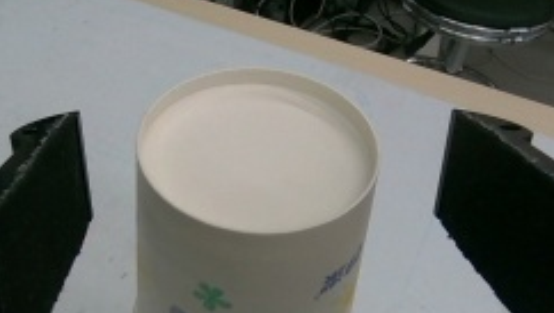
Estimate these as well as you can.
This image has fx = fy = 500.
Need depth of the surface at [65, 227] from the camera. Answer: 3.6 inches
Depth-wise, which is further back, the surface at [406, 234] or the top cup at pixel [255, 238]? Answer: the surface at [406, 234]
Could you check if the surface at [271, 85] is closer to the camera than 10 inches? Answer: yes
